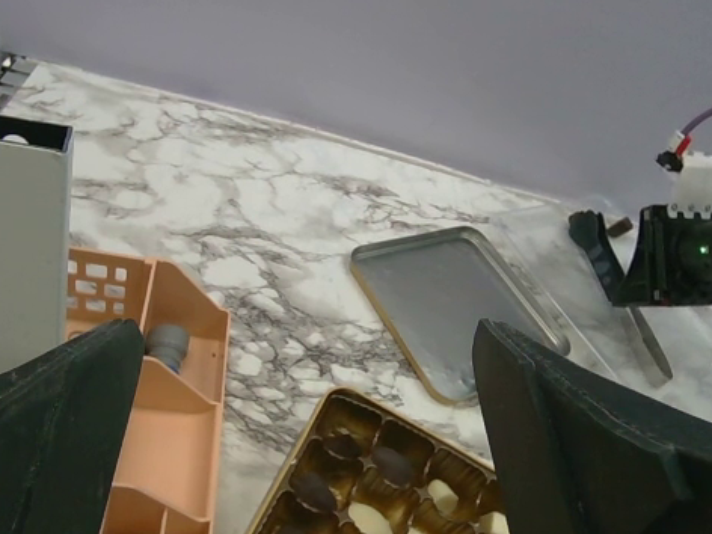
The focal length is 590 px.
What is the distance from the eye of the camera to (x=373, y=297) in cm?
57.7

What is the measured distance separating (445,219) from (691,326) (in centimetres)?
32.6

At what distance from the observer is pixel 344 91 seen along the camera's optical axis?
712 millimetres

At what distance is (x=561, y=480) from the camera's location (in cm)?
9.5

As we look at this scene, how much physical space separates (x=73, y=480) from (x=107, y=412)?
1.9 centimetres

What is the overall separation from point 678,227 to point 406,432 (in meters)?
0.351

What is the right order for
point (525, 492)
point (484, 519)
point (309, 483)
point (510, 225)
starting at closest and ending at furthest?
point (525, 492), point (309, 483), point (484, 519), point (510, 225)

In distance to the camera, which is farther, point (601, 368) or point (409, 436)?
point (601, 368)

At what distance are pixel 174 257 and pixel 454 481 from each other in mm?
309

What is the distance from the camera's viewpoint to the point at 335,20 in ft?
2.129

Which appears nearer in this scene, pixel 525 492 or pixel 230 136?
pixel 525 492

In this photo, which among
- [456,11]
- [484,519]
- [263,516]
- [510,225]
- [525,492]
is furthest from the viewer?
[510,225]

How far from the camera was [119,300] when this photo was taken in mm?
441

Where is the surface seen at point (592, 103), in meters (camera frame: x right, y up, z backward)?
(0.286, 0.199, -0.724)

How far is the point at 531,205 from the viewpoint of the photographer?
79.0 centimetres

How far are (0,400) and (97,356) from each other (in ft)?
0.096

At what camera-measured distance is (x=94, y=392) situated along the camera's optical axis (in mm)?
116

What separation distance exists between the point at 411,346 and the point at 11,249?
419 mm

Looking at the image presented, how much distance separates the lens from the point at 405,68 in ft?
2.268

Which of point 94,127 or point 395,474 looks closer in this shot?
point 395,474

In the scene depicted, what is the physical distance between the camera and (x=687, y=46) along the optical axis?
0.672 m

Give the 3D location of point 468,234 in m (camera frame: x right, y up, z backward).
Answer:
(0.131, 0.038, -0.697)

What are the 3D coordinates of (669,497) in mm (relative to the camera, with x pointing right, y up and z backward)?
(34, -25, -66)
